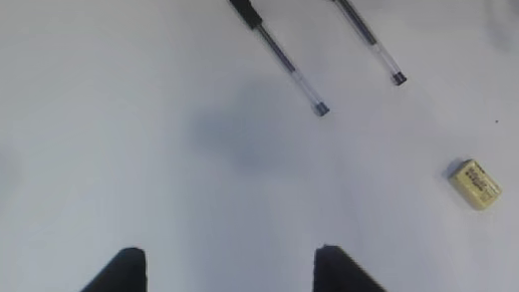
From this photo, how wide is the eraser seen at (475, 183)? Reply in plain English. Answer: That'd be about 0.9 inches.
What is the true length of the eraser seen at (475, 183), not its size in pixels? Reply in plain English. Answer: It's about 1.4 inches long.
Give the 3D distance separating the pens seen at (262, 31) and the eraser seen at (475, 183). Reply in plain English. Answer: Around 7.6 inches, point to point.
